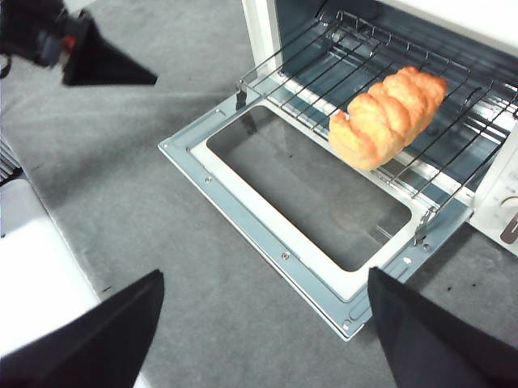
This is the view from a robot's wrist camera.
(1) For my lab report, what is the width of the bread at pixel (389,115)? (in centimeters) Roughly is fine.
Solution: About 6 cm.
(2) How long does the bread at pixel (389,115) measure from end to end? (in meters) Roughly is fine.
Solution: 0.10 m or so.
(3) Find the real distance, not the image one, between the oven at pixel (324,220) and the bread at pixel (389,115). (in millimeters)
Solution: Roughly 138 mm.
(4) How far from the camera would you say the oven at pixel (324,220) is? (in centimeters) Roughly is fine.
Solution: 39 cm or so.
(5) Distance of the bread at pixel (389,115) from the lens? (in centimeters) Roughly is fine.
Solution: It's roughly 29 cm from the lens.
